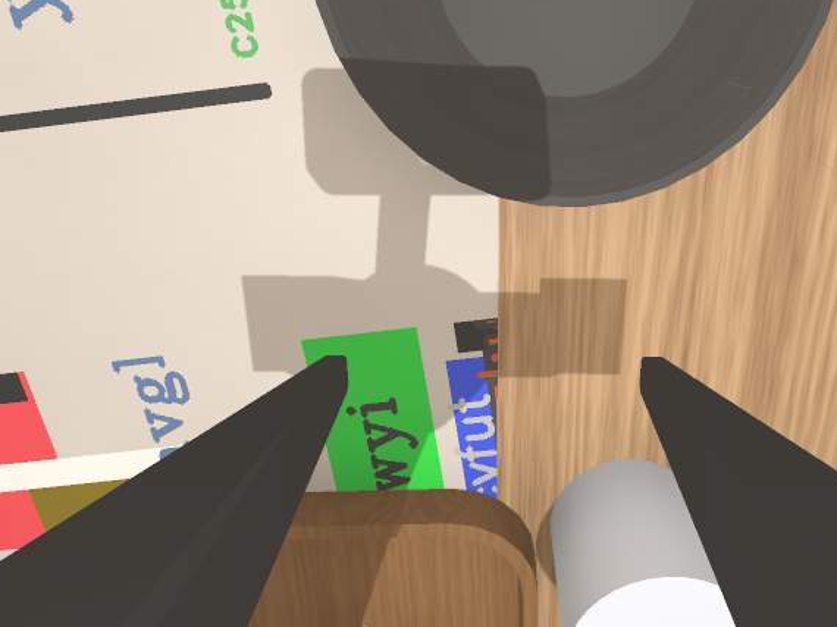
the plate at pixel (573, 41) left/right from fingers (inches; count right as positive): +0.9
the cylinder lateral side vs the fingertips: right
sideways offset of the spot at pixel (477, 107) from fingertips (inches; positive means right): -0.2
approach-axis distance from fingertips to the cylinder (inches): 1.1
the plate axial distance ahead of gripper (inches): 2.8
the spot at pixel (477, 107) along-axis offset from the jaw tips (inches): 2.5
